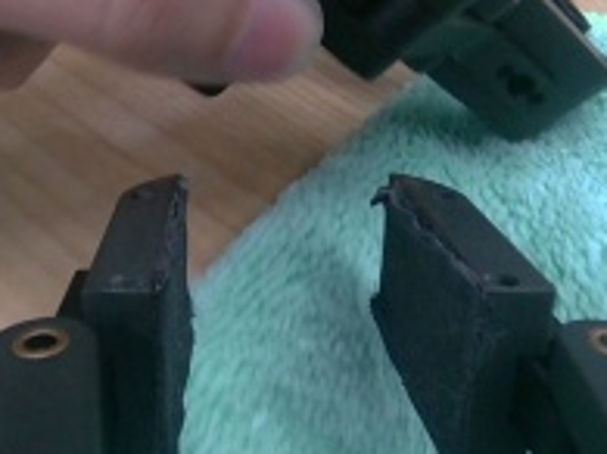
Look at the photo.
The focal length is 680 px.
the spot at column 322, row 29 camera depth	11.1cm.
measured depth of the spot at column 38, row 415	5.7cm.
the spot at column 300, row 244 observed depth	12.6cm.
how much farther the spot at column 343, row 240 is than the spot at column 132, row 228	4.1cm.
farther object (the spot at column 325, row 343 | the spot at column 200, row 138)	The spot at column 200, row 138.
